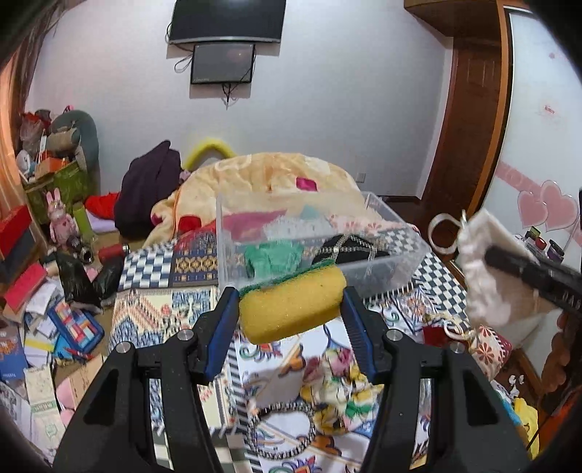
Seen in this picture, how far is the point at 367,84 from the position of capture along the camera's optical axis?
141.6 cm

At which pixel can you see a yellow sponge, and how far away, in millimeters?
(291, 307), 111 millimeters

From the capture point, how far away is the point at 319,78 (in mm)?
1320

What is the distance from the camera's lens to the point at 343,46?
1.19m

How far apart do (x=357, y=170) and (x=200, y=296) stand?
6.160 feet

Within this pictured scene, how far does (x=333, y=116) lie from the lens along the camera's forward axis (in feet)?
5.00

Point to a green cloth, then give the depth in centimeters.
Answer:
[272, 257], 27.5 centimeters

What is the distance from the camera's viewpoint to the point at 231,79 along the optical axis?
1.12 meters

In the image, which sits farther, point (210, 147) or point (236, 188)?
point (210, 147)

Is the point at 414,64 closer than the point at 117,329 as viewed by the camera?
No

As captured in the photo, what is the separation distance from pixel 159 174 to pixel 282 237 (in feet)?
2.16

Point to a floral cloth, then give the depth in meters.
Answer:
(338, 393), 0.158 meters

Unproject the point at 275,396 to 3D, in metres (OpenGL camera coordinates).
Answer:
(-0.015, -0.150, -0.168)

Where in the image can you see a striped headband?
[283,429]

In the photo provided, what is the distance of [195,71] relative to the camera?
1.01 metres

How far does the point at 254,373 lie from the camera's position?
18.6cm

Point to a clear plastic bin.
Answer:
[385, 269]

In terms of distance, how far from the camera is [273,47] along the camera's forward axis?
1.11 meters

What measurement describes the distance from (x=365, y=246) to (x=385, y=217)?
67 mm

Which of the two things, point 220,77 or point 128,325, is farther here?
point 220,77

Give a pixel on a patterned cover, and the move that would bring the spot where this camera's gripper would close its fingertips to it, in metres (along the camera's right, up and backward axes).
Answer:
(152, 309), offset (-0.170, -0.057, -0.094)

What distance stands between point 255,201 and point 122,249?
0.62 metres

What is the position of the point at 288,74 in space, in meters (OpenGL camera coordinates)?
(-0.021, 1.105, -1.258)
